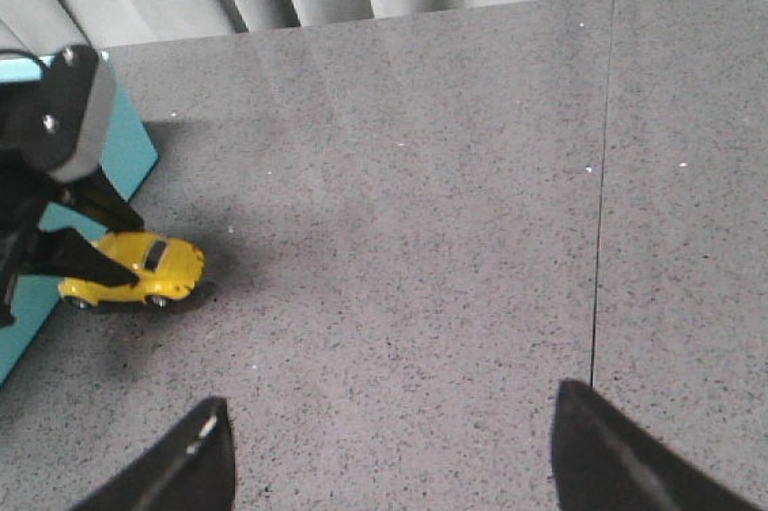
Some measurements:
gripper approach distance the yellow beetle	31 centimetres.
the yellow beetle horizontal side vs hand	Left.
